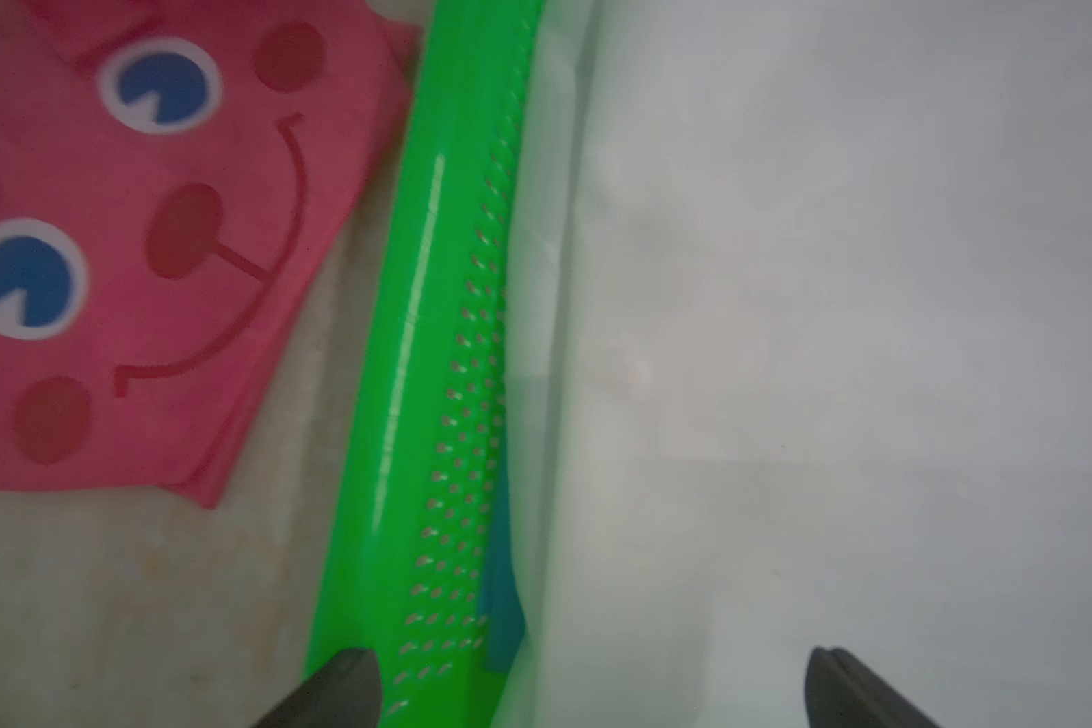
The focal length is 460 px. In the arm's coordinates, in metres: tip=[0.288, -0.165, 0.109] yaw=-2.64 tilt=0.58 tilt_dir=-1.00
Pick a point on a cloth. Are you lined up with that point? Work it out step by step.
Cloth: pixel (154, 125)
Spot straight below the gripper: (584, 575)
Error right in the image: about -0.187 m
Error up in the image: about 0.173 m
Image right, in the arm's axes = (cos(yaw), sin(yaw)) = (cos(-2.64), sin(-2.64)) = (-0.877, -0.481)
Image up, in the arm's axes = (-sin(yaw), cos(yaw)) = (0.481, -0.877)
Move = error right * image right + error up * image up = -0.187 * (-0.877, -0.481) + 0.173 * (0.481, -0.877) = (0.247, -0.062) m
New position = tip + move = (0.288, -0.165) + (0.247, -0.062) = (0.535, -0.227) m
Distance to move = sqrt(0.247^2 + (-0.062)^2) = 0.255 m
Lined up (within 0.02 m)? 0.255 >= 0.02, so no
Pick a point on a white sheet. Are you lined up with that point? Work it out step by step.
White sheet: pixel (884, 239)
Spot straight below the gripper: (584, 575)
Error right in the image: about 0.116 m
Error up in the image: about 0.116 m
Image right, in the arm's axes = (cos(yaw), sin(yaw)) = (cos(-2.64), sin(-2.64)) = (-0.877, -0.481)
Image up, in the arm's axes = (-sin(yaw), cos(yaw)) = (0.481, -0.877)
Move = error right * image right + error up * image up = 0.116 * (-0.877, -0.481) + 0.116 * (0.481, -0.877) = (-0.046, -0.158) m
New position = tip + move = (0.288, -0.165) + (-0.046, -0.158) = (0.242, -0.323) m
Distance to move = sqrt((-0.046)^2 + (-0.158)^2) = 0.165 m
Lined up (within 0.02 m)? 0.165 >= 0.02, so no
